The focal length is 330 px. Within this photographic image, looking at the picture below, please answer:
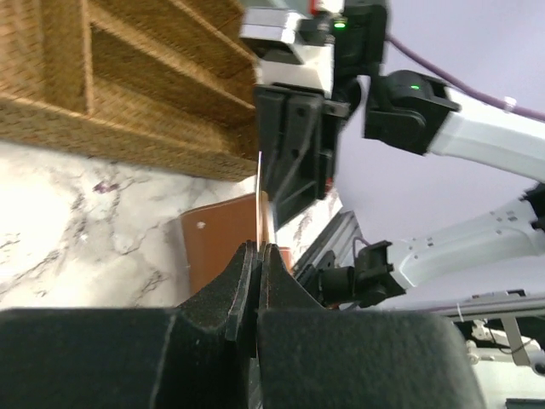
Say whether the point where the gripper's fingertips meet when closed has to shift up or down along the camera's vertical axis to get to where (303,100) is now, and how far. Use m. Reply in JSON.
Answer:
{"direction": "up", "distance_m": 0.103}

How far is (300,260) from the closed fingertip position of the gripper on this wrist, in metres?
0.43

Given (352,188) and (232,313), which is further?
(352,188)

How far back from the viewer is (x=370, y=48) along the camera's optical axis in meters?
0.30

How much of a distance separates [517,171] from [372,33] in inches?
8.37

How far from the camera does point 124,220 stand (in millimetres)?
304

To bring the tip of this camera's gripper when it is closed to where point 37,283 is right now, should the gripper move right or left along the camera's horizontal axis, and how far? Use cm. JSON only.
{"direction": "left", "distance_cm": 16.1}

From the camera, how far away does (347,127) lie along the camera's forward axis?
2.579 ft

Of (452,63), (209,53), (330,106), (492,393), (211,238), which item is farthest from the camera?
(492,393)

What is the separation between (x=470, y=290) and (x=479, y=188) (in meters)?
0.26

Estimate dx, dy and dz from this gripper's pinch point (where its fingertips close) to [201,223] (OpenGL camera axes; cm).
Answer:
(-5.9, 0.6, -14.6)

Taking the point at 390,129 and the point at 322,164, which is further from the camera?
the point at 390,129

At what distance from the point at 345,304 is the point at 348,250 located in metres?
0.20

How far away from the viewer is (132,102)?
34.4 cm

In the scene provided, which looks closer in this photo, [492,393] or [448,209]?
[448,209]

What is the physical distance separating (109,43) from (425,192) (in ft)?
2.29

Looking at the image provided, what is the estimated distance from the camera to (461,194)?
73.8cm

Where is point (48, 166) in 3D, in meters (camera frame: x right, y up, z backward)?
(-0.177, 0.033, -0.258)

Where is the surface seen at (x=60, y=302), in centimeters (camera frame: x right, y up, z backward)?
(-15.8, -6.9, -24.3)

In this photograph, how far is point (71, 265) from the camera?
0.26m

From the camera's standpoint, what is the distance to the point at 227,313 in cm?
7.3

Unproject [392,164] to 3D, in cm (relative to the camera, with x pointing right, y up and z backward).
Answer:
(27.5, 10.2, -77.7)

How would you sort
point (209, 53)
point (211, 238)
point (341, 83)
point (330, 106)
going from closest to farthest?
point (330, 106) → point (211, 238) → point (341, 83) → point (209, 53)

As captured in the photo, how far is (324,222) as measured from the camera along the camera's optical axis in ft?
2.31

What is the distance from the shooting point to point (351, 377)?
2.9 cm

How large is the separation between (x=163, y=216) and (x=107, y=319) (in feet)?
1.07

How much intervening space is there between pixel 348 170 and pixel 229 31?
445mm
